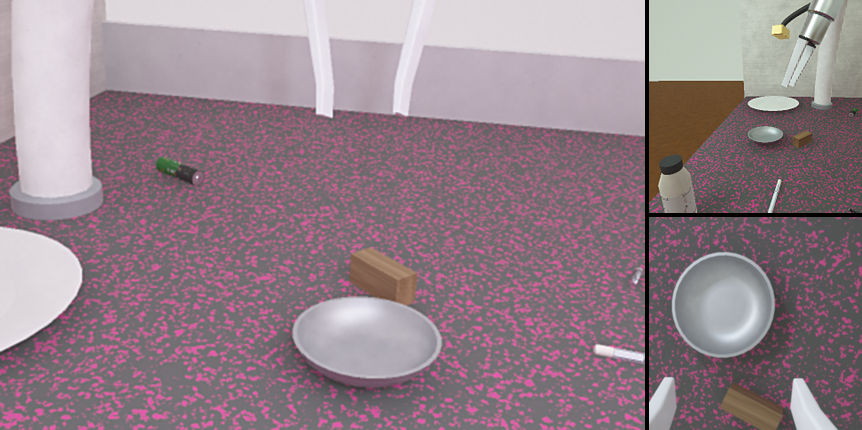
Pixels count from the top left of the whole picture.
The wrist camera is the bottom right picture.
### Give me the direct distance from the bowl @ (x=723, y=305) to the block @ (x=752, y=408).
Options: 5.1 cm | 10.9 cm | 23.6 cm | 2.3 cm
10.9 cm

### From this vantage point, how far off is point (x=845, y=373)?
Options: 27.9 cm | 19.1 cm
27.9 cm

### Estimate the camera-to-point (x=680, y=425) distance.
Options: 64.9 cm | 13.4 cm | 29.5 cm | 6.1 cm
29.5 cm

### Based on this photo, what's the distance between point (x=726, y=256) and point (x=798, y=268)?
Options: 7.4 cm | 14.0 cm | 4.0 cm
7.4 cm

